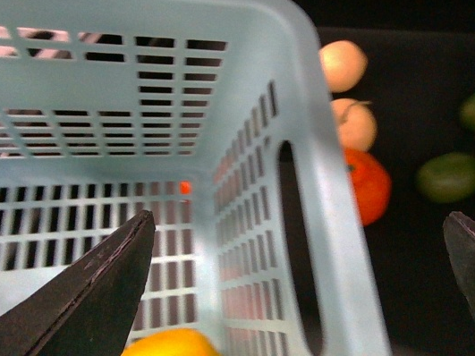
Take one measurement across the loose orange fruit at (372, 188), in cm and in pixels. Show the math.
Real span ~ 7.9 cm
Opposite edges: (363, 151), (379, 217)
Apparent span = sqrt((379 - 363)**2 + (217 - 151)**2) = 68 px
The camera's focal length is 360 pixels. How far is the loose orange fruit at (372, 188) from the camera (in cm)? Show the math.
Depth = focal length * real span / apparent span = 360 * 7.9 / 68 = 41.8 cm
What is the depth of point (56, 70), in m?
0.211
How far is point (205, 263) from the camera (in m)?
0.316
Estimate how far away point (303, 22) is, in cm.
19.9
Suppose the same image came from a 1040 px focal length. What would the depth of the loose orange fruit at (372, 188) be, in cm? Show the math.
Depth = focal length * real span / apparent span = 1040 * 7.9 / 68 = 120.8 cm
